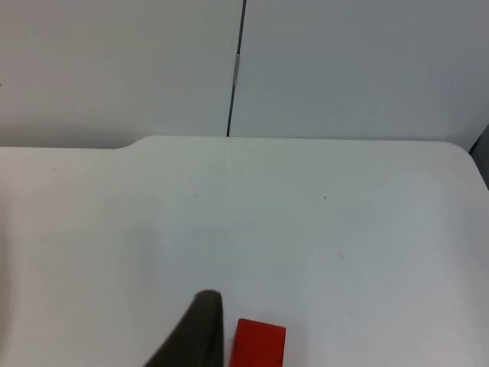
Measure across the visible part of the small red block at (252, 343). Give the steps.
True size ≈ 4.8 cm
Edges: (233, 342), (283, 347)
Size in the image = √((283 - 233)² + (347 - 342)²) = 50 px
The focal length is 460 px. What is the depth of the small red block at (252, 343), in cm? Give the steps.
Depth = focal length × true size / size in the image = 460 × 4.8 / 50 = 44.2 cm
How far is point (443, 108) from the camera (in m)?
0.680
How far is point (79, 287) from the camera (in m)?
0.516
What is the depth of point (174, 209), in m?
0.598
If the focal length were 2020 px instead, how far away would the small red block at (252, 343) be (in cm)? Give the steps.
Depth = focal length × true size / size in the image = 2020 × 4.8 / 50 = 193.9 cm
